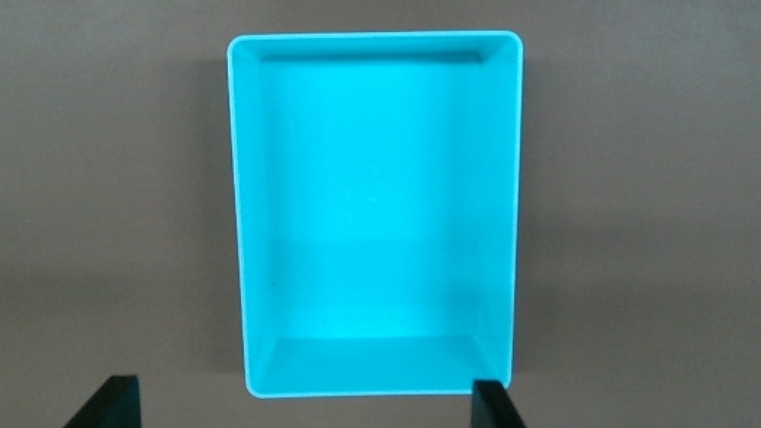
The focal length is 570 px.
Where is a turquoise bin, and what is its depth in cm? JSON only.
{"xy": [376, 140], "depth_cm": 56.4}
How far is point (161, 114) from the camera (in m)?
0.565
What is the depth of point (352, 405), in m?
0.614
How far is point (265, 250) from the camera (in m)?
0.566
